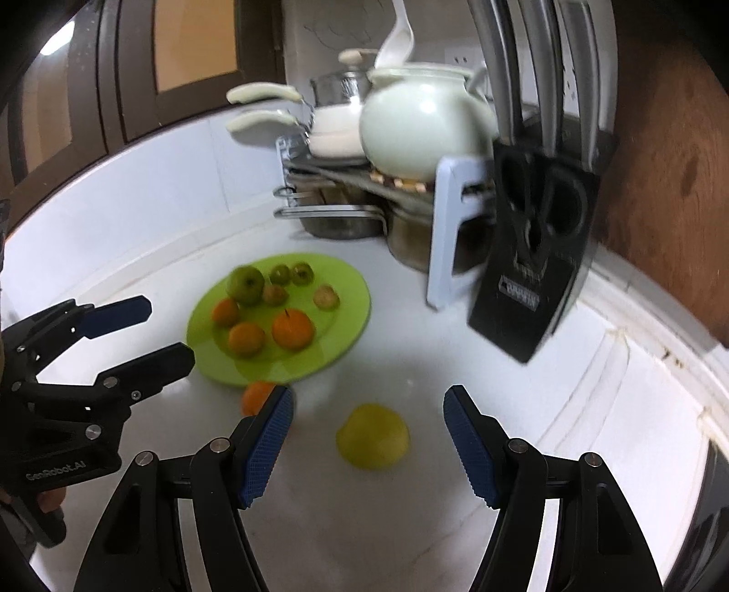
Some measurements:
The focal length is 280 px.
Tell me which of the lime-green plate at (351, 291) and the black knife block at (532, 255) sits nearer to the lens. The black knife block.
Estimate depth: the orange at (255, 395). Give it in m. 0.201 meters.
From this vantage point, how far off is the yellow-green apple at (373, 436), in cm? 17.0 centimeters.
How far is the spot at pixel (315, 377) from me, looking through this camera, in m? 0.257 meters.
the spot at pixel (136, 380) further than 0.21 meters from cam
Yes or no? No.
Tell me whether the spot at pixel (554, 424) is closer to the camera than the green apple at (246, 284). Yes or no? Yes.
